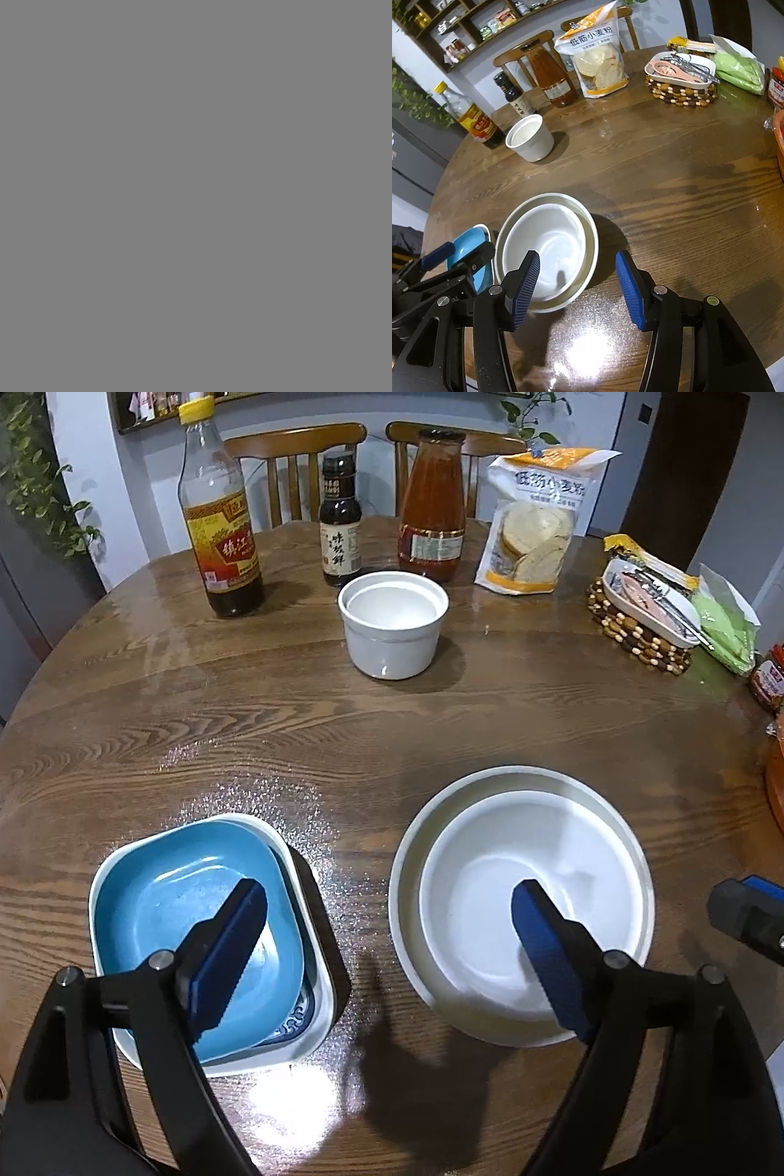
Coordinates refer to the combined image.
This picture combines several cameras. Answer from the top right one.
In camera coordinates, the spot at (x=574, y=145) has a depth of 13.4 inches.
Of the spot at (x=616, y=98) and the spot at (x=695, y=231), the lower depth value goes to the spot at (x=695, y=231).
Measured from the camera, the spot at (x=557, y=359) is 6.8 inches away.
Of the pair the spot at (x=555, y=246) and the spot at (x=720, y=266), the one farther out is the spot at (x=555, y=246).
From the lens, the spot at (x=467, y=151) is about 21.3 inches away.
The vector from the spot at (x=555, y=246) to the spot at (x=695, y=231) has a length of 7.4 inches.
